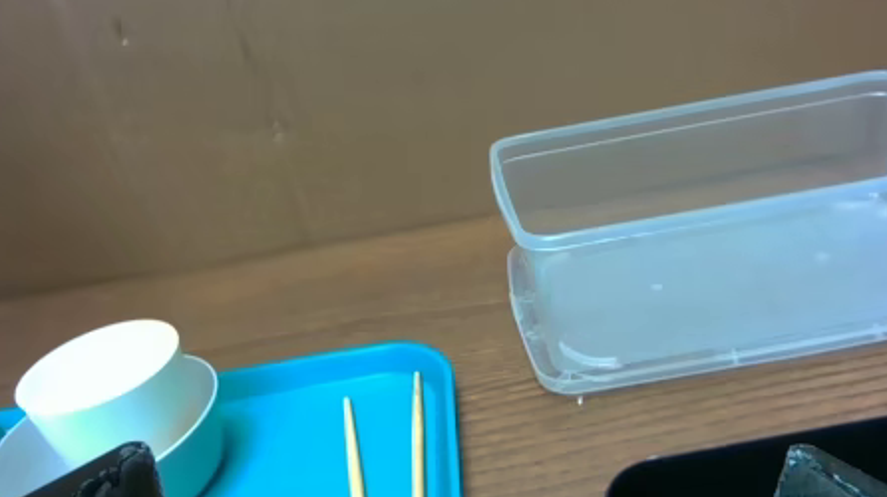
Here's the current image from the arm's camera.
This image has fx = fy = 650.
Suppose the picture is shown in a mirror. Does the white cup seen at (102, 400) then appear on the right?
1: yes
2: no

1

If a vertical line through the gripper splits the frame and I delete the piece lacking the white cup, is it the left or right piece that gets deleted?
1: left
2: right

2

